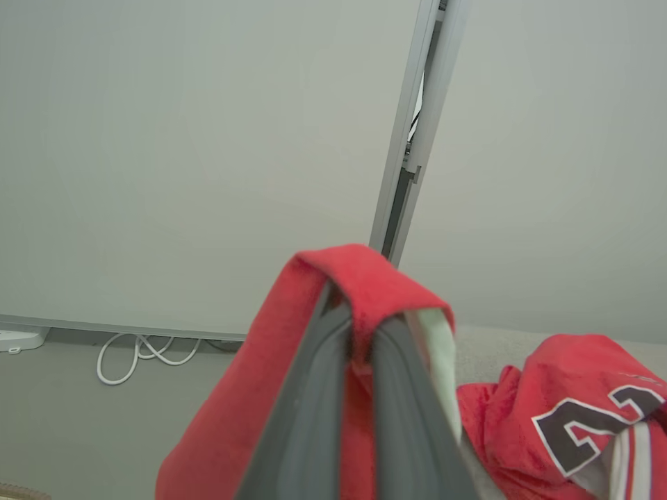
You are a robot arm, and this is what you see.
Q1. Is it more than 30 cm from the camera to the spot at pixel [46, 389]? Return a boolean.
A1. True

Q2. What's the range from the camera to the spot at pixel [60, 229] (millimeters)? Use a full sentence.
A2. The spot at pixel [60, 229] is at a depth of 648 mm.

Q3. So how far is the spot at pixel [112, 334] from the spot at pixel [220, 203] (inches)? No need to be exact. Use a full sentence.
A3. The vector from the spot at pixel [112, 334] to the spot at pixel [220, 203] has a length of 18 in.

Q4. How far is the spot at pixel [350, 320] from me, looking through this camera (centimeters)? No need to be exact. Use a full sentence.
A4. In camera coordinates, the spot at pixel [350, 320] has a depth of 8 cm.

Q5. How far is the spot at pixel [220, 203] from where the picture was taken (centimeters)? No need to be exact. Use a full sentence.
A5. The distance between the lens and the spot at pixel [220, 203] is 64 cm.

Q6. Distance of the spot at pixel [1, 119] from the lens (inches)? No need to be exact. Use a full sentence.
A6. The spot at pixel [1, 119] has a depth from the camera of 22 in.

